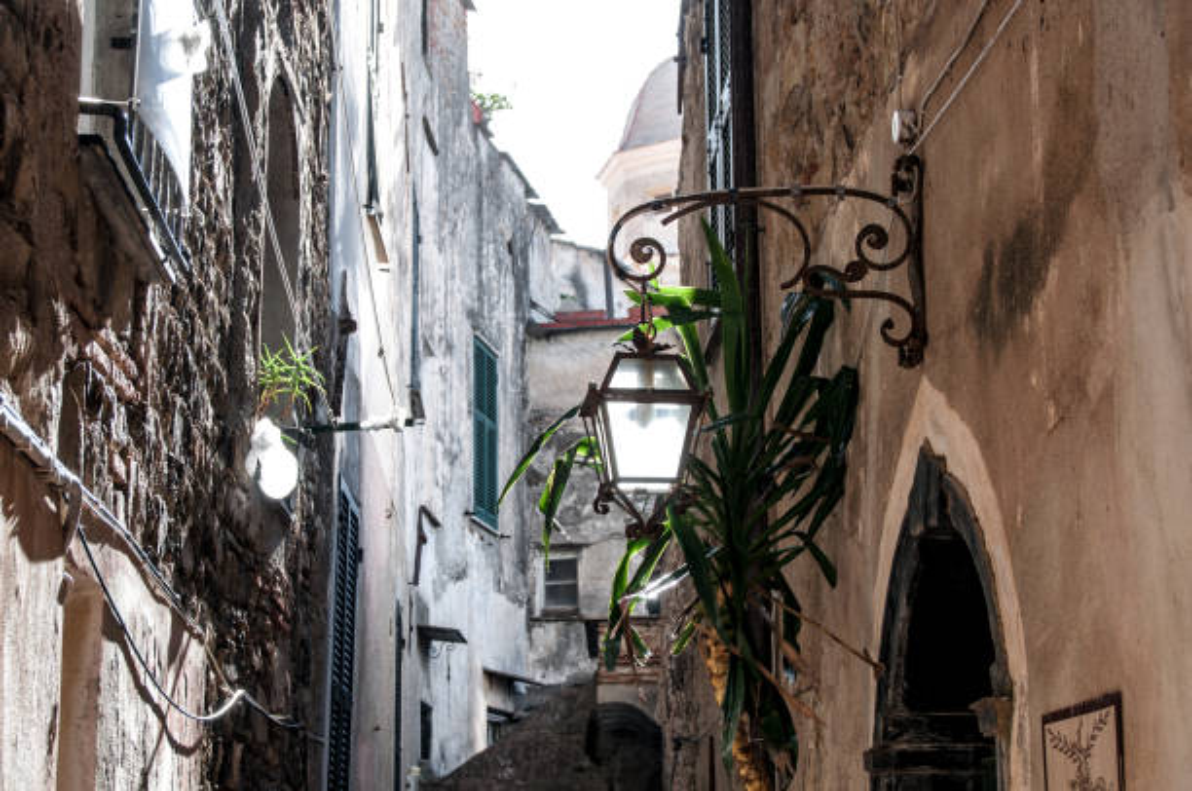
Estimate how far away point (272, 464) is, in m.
5.945
